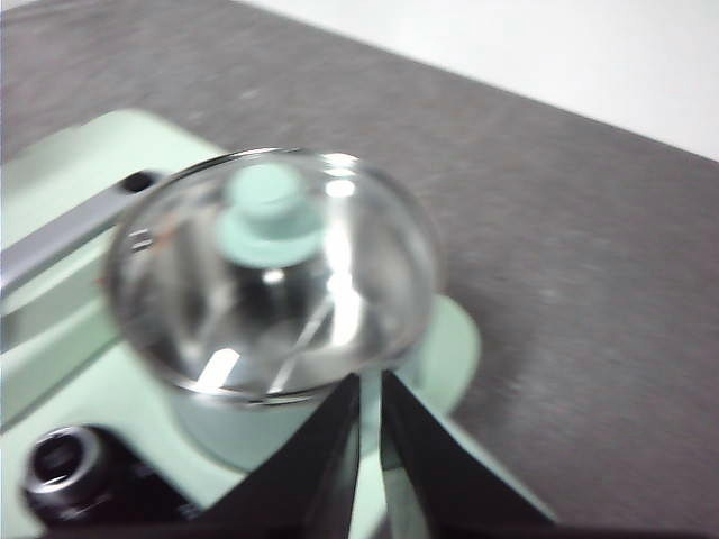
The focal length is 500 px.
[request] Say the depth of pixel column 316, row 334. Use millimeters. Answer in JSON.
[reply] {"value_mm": 314}
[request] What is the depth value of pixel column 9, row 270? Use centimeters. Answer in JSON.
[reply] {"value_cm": 25.4}
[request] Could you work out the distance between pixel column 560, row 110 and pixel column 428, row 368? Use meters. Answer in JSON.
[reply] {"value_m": 0.433}
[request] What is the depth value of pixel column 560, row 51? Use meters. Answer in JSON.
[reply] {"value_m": 0.577}
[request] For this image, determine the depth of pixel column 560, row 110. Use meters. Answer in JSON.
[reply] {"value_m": 0.604}
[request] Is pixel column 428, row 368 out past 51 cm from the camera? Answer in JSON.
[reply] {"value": false}
